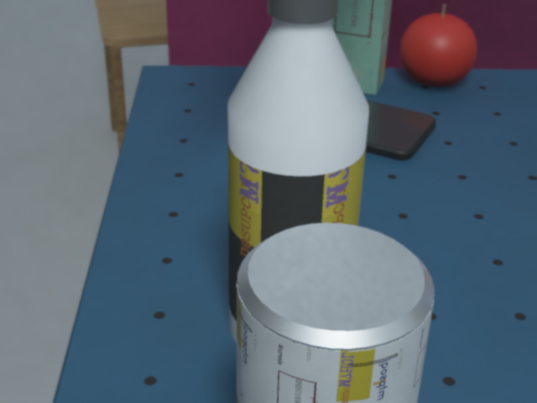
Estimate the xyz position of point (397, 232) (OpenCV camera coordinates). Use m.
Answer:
(0.082, 0.020, 0.529)

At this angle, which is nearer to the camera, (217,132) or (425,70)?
(217,132)

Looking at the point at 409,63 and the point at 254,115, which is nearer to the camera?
the point at 254,115

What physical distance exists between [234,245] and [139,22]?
1.811 metres

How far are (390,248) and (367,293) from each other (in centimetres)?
3.0

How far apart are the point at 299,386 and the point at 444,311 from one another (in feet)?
0.622

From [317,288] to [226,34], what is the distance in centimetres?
82.1

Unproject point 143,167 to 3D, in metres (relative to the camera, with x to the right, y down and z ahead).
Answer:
(-0.088, -0.024, 0.591)

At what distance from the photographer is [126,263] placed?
497 millimetres

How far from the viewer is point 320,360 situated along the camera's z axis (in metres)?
0.288

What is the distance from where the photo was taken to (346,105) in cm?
36.2

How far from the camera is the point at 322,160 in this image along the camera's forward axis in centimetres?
36.4

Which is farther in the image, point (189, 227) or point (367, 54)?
point (367, 54)

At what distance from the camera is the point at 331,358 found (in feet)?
0.940

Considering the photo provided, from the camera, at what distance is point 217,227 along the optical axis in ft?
1.738

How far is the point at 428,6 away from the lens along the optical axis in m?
1.069

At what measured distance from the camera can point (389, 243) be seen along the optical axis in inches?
12.97
